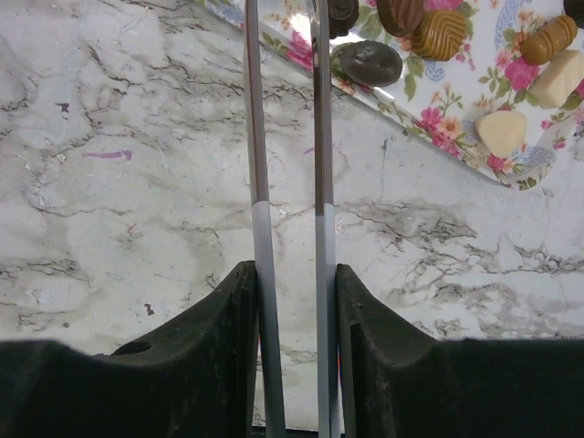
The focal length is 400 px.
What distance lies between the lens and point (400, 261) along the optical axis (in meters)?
0.30

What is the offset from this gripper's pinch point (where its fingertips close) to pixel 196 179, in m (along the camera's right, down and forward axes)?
(-0.062, -0.044, 0.102)

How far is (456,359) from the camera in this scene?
32 millimetres

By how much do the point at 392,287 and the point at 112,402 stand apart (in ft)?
0.93

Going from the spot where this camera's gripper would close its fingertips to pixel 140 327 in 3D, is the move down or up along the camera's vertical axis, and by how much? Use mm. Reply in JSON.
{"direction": "down", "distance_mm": 55}

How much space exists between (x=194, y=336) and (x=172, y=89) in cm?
18.6

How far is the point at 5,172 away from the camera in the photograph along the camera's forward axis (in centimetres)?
23.1

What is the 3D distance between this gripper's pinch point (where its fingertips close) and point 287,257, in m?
0.13

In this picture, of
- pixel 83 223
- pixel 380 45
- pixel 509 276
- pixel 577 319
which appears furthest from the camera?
pixel 577 319

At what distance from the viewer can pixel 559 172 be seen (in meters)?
0.30

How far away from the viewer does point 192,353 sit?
6.6cm

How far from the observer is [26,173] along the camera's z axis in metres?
0.23

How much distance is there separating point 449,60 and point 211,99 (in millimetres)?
153

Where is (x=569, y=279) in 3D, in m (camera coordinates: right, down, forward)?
(0.249, 0.054, 0.338)

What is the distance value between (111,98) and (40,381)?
0.740 ft

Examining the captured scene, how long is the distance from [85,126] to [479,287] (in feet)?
1.02

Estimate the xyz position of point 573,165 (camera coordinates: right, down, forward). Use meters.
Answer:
(0.222, -0.042, 0.299)

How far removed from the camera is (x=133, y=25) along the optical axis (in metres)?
0.22

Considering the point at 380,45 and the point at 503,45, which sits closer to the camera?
the point at 380,45

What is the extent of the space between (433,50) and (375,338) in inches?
8.18

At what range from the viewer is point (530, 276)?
0.33 meters

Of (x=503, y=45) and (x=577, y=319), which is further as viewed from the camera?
(x=577, y=319)

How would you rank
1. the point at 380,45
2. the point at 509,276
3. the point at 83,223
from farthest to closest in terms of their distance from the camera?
the point at 509,276 > the point at 83,223 > the point at 380,45

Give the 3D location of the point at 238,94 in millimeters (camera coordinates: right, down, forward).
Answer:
(-31, -74, 238)

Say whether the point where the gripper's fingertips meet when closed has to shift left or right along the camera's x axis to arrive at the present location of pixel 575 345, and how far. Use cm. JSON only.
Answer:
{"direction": "right", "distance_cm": 2.2}

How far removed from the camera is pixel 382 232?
0.29 meters

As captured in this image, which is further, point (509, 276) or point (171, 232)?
point (509, 276)
